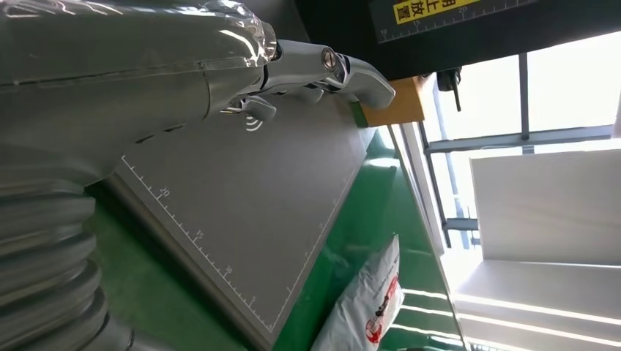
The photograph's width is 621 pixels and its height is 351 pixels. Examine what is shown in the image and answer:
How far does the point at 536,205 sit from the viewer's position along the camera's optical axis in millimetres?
2566

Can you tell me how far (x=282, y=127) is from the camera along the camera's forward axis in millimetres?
367

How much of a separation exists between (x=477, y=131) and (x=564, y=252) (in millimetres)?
1247

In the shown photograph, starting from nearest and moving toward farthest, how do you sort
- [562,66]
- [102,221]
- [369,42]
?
[102,221] → [369,42] → [562,66]

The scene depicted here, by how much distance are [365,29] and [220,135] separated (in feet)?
0.72

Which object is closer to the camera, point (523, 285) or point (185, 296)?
point (185, 296)

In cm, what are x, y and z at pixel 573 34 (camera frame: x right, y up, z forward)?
(25.1, 13.8, 29.8)

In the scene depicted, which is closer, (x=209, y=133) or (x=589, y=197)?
(x=209, y=133)

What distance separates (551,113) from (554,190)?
23.45 inches

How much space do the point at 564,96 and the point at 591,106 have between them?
18.3cm

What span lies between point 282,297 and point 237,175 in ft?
0.47

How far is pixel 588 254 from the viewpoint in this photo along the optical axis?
2.55 metres

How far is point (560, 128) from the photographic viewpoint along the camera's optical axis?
7.844 feet

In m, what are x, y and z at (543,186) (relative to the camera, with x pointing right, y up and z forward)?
(1.831, -0.067, 2.462)

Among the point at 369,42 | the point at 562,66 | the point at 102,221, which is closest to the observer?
the point at 102,221

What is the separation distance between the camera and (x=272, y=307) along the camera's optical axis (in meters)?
0.33

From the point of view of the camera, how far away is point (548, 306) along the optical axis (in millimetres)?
2537

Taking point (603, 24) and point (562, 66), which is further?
point (562, 66)

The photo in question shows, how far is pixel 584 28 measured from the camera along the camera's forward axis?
292mm

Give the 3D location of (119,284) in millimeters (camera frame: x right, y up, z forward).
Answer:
(-138, -76, 224)

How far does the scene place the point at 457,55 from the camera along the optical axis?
35.0cm

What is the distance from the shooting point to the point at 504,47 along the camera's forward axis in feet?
1.07

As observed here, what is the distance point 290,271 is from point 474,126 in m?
2.83
